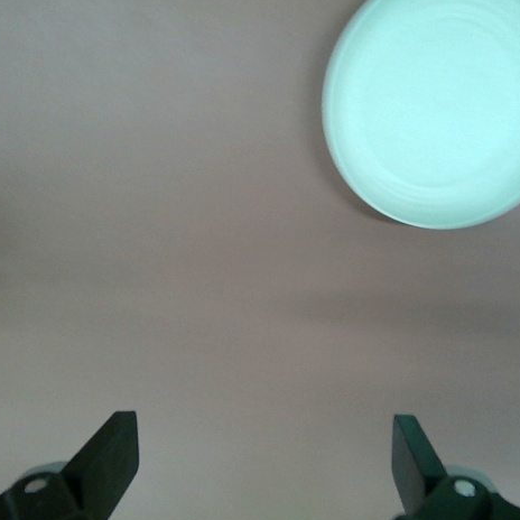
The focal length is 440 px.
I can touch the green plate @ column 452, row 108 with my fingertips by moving 16.0 cm to the right, 18.0 cm up and 26.6 cm forward.
